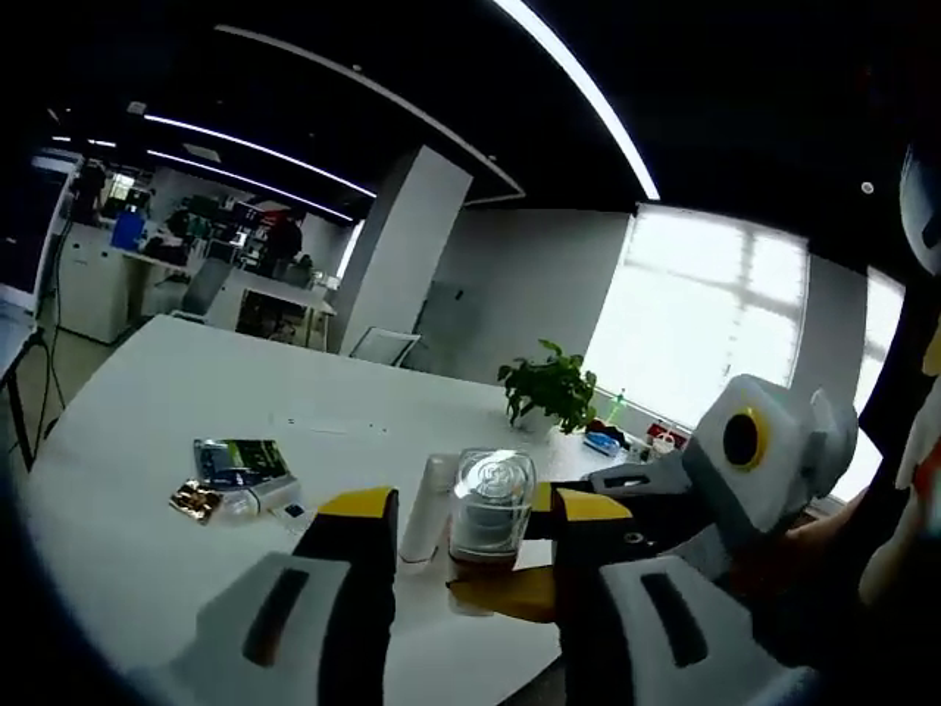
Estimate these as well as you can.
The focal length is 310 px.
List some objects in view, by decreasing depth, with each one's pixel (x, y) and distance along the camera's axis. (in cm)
1. gray office chair: [383, 346], 142.6 cm
2. green potted plant: [556, 390], 103.1 cm
3. white cylindrical bottle: [428, 516], 29.5 cm
4. white cylindrical bottle: [240, 505], 26.2 cm

